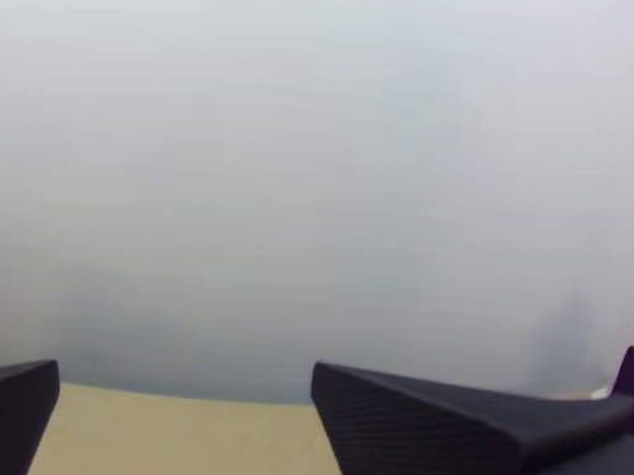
- Between the point at (92, 396) and the point at (165, 258), which is nearer the lens?
- The point at (92, 396) is closer to the camera.
- How far from the camera would you say the point at (230, 5) is, in cm?
- The depth is 49.9 cm.
- Camera distance of the point at (525, 392), in cm?
- Roughly 86.6 cm.
- What's nearer the camera in this picture, the point at (47, 34) or the point at (86, 250)?
- The point at (47, 34) is the nearer one.
